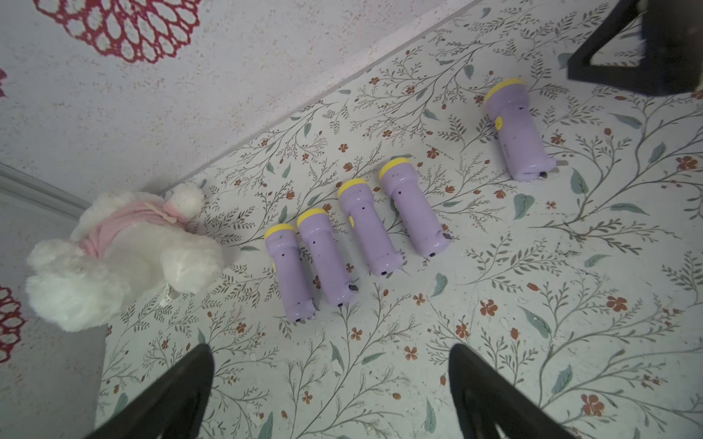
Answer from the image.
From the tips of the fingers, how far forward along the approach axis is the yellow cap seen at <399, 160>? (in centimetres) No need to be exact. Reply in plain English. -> Along where the gripper points, the separation between its tips and the yellow cap seen at <399, 160> is 25 cm.
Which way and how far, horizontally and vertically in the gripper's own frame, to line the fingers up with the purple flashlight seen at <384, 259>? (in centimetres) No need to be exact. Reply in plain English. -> The sideways and vertical offset from the gripper's axis to the purple flashlight seen at <384, 259> is 6 cm right and 8 cm down.
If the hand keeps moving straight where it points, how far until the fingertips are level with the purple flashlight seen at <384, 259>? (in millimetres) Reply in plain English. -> In the pointing direction, the distance still to close between the jaws and the purple flashlight seen at <384, 259> is 167 mm.
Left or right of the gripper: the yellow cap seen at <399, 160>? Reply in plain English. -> Horizontally, the yellow cap seen at <399, 160> is offset from the gripper to the right.
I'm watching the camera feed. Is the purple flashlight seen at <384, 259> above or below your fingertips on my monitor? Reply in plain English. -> In the shot, the purple flashlight seen at <384, 259> is above the fingertips.
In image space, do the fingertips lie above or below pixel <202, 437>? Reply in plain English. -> The fingertips appear above pixel <202, 437> in the shot.
